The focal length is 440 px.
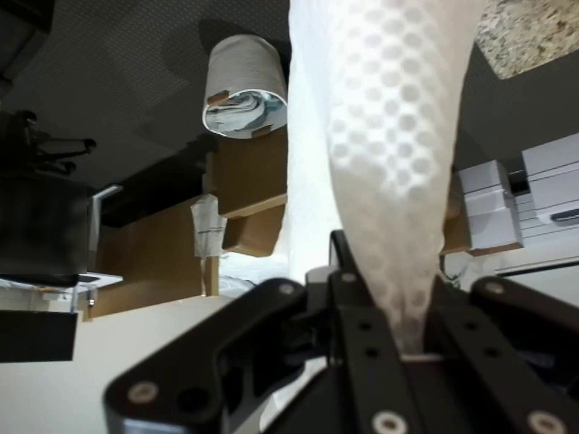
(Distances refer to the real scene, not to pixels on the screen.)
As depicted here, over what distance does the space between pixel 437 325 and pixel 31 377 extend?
374.5cm

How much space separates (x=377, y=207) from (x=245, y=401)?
0.065 meters

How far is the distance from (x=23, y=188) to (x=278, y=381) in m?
2.892

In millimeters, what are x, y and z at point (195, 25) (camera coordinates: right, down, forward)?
(-403, -820, 1883)

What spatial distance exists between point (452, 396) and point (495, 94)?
293.8 cm

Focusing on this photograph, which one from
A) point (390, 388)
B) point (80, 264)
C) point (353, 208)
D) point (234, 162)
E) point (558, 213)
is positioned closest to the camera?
point (390, 388)

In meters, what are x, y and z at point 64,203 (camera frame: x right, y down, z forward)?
(-1.393, -0.084, 2.718)

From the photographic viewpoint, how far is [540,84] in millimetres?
2592

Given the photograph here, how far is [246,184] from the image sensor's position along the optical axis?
2208 millimetres

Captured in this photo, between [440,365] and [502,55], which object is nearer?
[440,365]

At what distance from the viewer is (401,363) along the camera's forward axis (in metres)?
0.086

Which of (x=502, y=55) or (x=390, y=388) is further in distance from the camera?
(x=502, y=55)

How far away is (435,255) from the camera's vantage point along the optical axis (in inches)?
5.12

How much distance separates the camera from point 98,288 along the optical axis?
3.330 m

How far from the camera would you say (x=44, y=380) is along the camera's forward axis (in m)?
3.189

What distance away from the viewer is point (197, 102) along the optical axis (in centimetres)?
240.0

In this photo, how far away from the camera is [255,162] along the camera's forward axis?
221.8 centimetres
